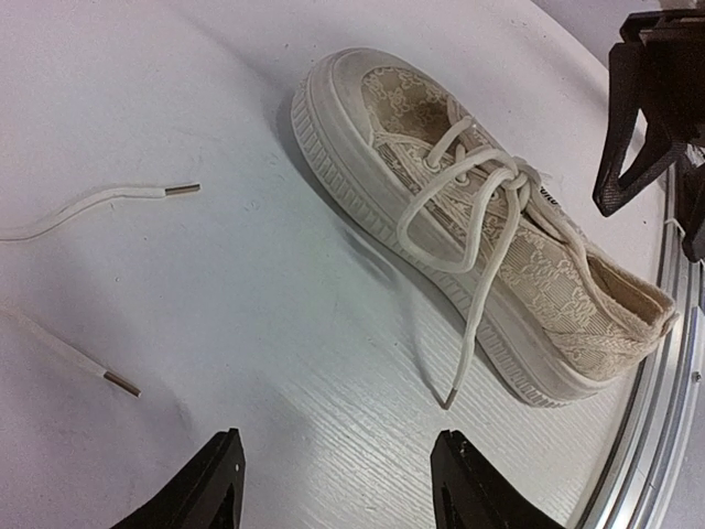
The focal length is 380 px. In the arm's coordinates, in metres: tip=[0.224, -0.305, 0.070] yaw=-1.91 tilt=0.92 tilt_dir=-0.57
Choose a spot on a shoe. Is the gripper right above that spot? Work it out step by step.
Shoe: pixel (562, 320)
Where the gripper would land: (299, 436)
Offset right in the image ≈ 0.104 m
Offset up in the image ≈ 0.044 m
Image right, in the arm's axes = (cos(yaw), sin(yaw)) = (cos(-1.91), sin(-1.91)) = (-0.333, -0.943)
Image up, in the arm's axes = (-sin(yaw), cos(yaw)) = (0.943, -0.333)
Move = offset right × image right + offset up × image up = 0.104 × (-0.333, -0.943) + 0.044 × (0.943, -0.333) = (0.007, -0.113) m
Target = tip + move = (0.224, -0.305) + (0.007, -0.113) = (0.231, -0.418) m
Distance to move = √(0.007² + (-0.113)²) = 0.113 m
Lined up (within 0.02 m)? 0.113 ≥ 0.02, so no
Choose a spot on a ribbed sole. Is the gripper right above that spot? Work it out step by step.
Ribbed sole: pixel (320, 154)
Where the gripper would land: (299, 436)
Offset right in the image ≈ 0.000 m
Offset up in the image ≈ 0.135 m
Image right, in the arm's axes = (cos(yaw), sin(yaw)) = (cos(-1.91), sin(-1.91)) = (-0.333, -0.943)
Image up, in the arm's axes = (-sin(yaw), cos(yaw)) = (0.943, -0.333)
Move = offset right × image right + offset up × image up = 0.000 × (-0.333, -0.943) + 0.135 × (0.943, -0.333) = (0.127, -0.045) m
Target = tip + move = (0.224, -0.305) + (0.127, -0.045) = (0.351, -0.350) m
Distance to move = √(0.127² + (-0.045)²) = 0.135 m
Lined up (within 0.02 m)? 0.135 ≥ 0.02, so no
